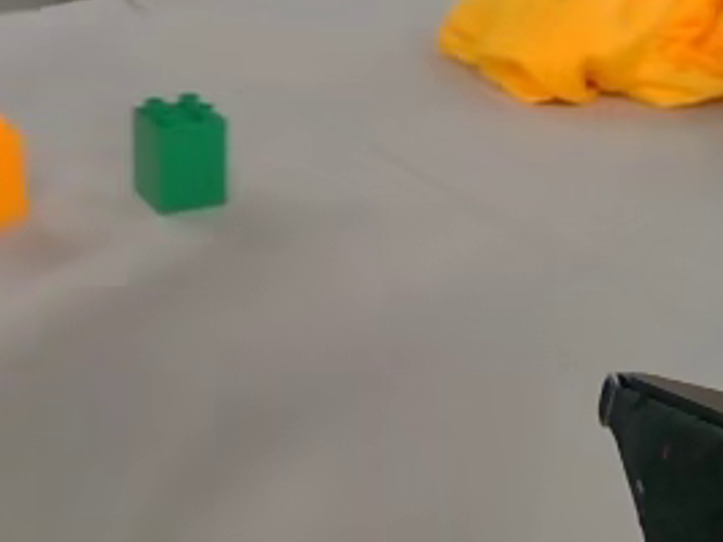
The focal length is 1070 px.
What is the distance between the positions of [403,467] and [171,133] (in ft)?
0.660

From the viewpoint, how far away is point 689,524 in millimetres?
93

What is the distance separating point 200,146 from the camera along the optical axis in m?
0.447

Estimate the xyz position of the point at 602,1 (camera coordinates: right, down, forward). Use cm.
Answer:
(13.2, -15.0, 63.2)

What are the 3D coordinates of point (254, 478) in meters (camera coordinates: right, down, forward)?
(-0.029, 0.056, 0.286)

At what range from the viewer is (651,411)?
4.00 inches

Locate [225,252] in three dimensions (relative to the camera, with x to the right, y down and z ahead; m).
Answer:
(-0.053, -0.008, 0.418)

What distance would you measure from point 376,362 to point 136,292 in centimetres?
9.5

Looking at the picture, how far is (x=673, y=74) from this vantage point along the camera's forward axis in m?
0.641

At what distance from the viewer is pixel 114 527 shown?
0.261m

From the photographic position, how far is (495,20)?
25.86 inches

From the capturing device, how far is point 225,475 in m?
0.284

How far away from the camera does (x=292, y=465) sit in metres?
0.293

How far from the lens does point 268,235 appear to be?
0.435m
